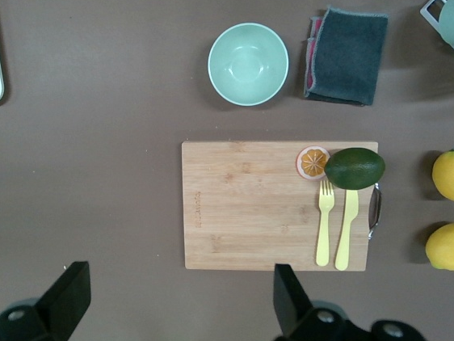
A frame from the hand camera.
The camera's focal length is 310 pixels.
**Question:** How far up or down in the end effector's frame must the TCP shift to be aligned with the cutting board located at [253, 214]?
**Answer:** Down: 3.4 in.

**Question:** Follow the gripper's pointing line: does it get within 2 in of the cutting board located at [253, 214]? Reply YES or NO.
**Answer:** NO.

